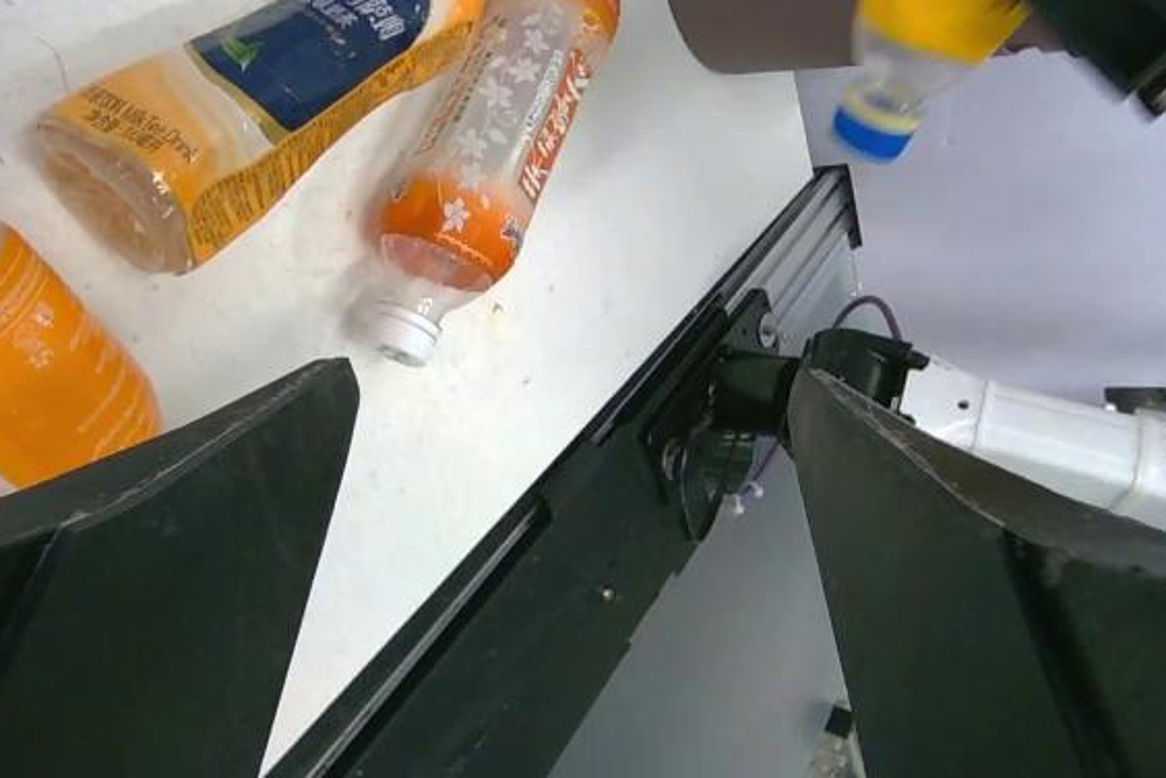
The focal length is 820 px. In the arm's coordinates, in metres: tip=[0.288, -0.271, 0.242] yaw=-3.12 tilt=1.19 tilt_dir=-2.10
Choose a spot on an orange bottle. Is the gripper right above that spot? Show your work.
Orange bottle: at (42, 396)
Spot straight below the gripper: (140, 350)
Gap right in the image: about -0.035 m
Gap up in the image: about -0.011 m
Image right, in the arm's axes = (cos(yaw), sin(yaw)) = (cos(-3.12), sin(-3.12)) = (-1.000, -0.022)
Image up, in the arm's axes = (-sin(yaw), cos(yaw)) = (0.022, -1.000)
Move = gap right * image right + gap up * image up = -0.035 * (-1.000, -0.022) + (-0.011) * (0.022, -1.000) = (0.035, 0.012) m
New position = tip + move = (0.288, -0.271) + (0.035, 0.012) = (0.323, -0.259) m
Length of the move = sqrt(0.035^2 + 0.012^2) = 0.037 m
Lined up (within 0.02 m)? 0.037 >= 0.02, so no
